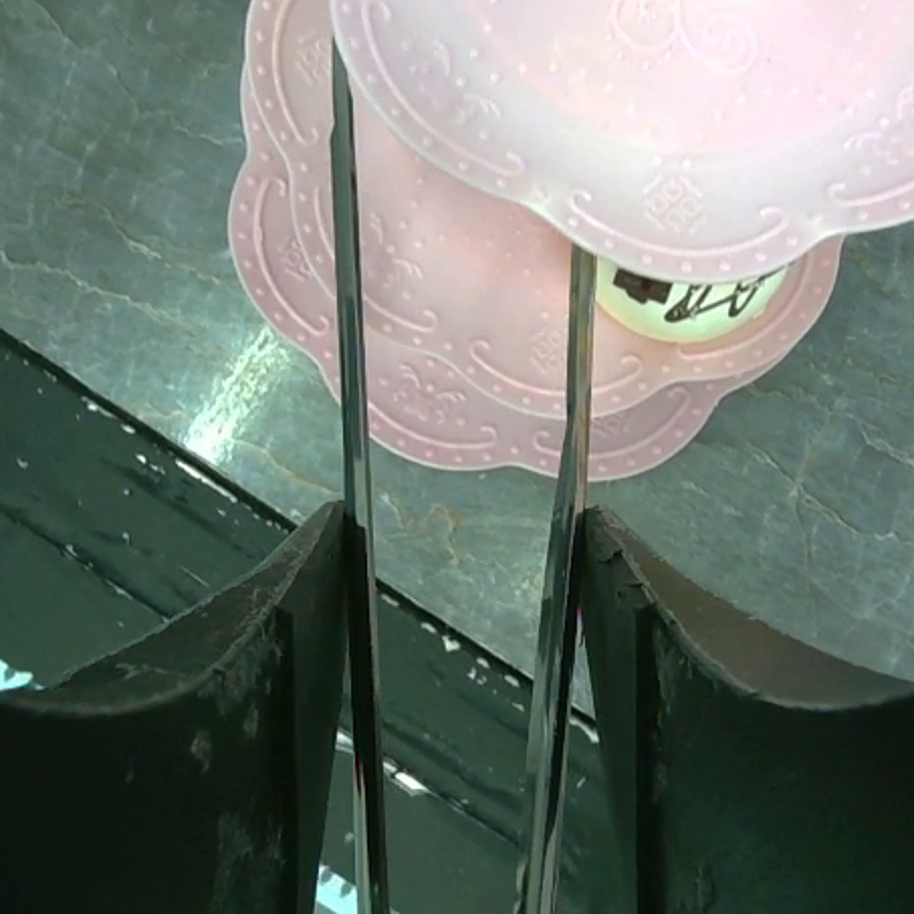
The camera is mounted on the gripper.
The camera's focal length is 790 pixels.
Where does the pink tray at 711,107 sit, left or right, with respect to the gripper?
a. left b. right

b

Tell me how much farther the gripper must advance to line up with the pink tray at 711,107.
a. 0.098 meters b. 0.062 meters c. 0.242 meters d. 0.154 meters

b

